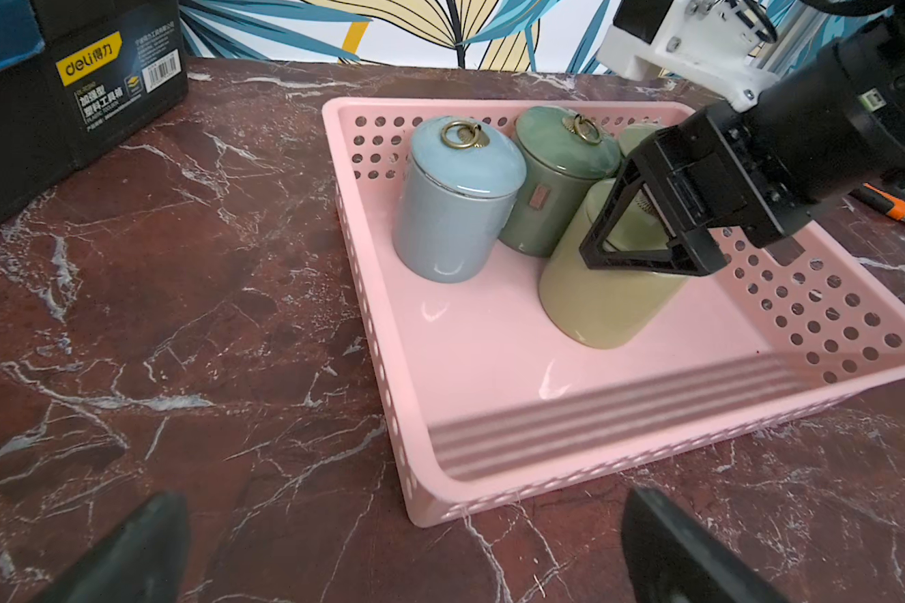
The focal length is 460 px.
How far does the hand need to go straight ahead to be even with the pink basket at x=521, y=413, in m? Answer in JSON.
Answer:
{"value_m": 0.150}
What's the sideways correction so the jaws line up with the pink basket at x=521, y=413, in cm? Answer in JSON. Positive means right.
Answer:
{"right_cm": 7.4}
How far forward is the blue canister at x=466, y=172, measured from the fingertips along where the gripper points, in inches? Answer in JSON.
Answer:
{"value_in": 8.4}
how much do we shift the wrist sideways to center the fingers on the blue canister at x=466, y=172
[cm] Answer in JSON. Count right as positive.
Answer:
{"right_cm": 3.9}
